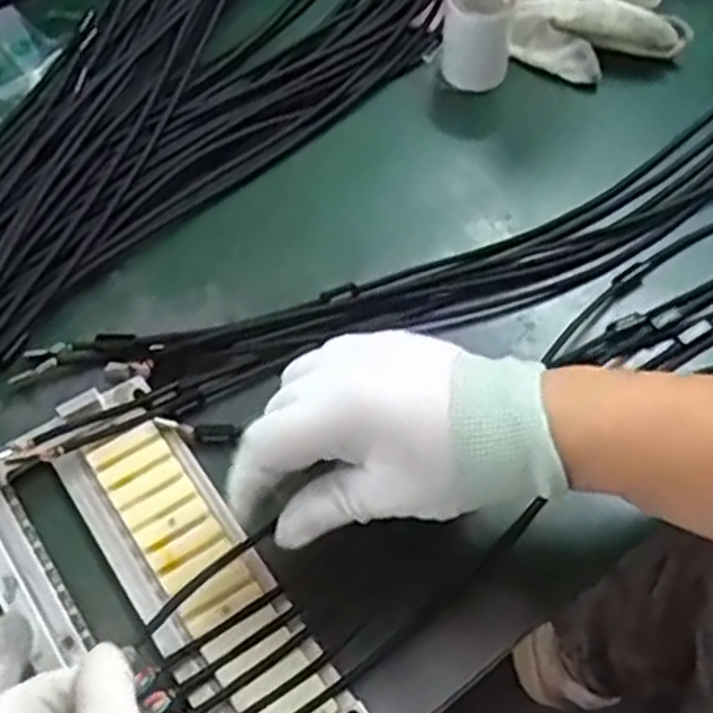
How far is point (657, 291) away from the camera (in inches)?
26.12

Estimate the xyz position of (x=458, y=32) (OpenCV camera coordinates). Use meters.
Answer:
(0.061, -0.190, 0.530)

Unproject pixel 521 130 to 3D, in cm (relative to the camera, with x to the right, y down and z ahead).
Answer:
(10.0, -13.5, 53.5)

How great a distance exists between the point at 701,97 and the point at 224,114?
29.6cm

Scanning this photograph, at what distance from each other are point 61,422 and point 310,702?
0.172 m

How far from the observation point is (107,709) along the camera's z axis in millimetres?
298

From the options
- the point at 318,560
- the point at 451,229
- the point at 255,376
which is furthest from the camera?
the point at 451,229

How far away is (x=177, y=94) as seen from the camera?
0.522m

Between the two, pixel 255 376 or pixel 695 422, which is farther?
pixel 255 376

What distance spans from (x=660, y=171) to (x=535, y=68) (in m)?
0.103

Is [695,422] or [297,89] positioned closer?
[695,422]

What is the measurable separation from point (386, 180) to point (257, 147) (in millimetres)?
77

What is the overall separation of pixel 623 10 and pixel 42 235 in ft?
1.214

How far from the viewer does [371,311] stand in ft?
1.489

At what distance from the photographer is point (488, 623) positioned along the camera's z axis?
0.369 m

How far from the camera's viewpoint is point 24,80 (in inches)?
21.31

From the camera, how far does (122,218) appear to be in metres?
0.483

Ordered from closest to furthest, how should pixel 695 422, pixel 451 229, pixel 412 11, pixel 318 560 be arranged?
1. pixel 695 422
2. pixel 318 560
3. pixel 451 229
4. pixel 412 11

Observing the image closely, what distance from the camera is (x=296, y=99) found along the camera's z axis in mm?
536

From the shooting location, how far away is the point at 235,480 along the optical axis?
35.0cm

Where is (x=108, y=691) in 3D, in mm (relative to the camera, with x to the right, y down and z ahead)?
(-87, 117, 302)

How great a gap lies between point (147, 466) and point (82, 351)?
7.6 cm

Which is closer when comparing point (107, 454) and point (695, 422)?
point (695, 422)
